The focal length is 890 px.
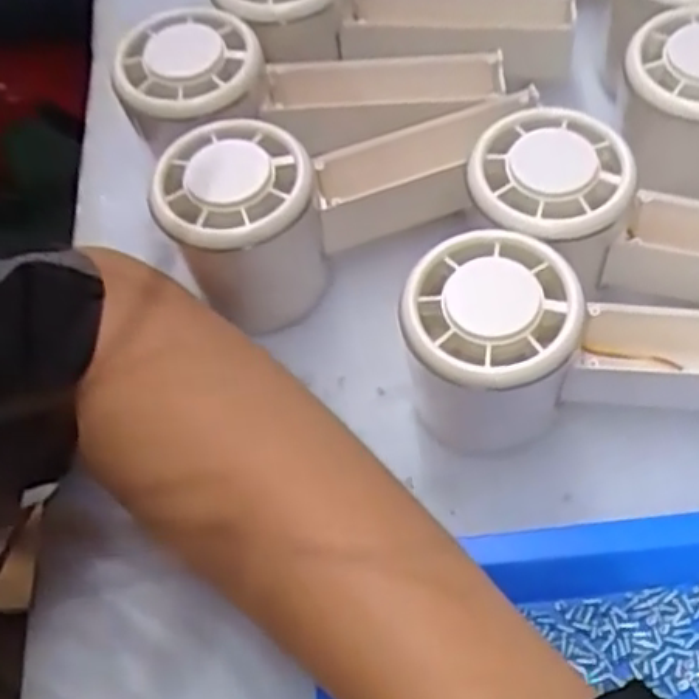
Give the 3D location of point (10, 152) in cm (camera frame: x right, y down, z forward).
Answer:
(-43.0, -24.7, 120.2)

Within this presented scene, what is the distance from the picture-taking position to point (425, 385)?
1.085 ft

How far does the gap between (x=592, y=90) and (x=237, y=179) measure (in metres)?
0.207

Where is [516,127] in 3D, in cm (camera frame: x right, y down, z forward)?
(6.0, -7.7, 31.8)

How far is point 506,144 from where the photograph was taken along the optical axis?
31.6 centimetres

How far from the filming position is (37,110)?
1122mm

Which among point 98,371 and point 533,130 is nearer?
point 98,371

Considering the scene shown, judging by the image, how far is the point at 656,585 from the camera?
10.86 inches

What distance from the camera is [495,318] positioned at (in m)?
0.279

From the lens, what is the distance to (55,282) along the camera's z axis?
27.5cm

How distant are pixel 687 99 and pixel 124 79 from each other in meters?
0.208

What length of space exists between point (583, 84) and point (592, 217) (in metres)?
0.163

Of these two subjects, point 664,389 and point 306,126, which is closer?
point 664,389

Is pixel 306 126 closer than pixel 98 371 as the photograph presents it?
No

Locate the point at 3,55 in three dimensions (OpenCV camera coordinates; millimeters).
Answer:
(-393, -333, 1090)

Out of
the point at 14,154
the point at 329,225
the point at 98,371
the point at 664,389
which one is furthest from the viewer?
the point at 14,154

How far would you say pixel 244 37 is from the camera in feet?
1.181

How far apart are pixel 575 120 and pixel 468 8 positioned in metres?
0.097

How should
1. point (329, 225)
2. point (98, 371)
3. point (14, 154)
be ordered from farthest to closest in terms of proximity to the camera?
point (14, 154)
point (329, 225)
point (98, 371)

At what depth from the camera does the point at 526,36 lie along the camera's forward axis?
1.235 ft

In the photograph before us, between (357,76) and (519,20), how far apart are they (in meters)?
0.076

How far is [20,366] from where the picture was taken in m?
0.272
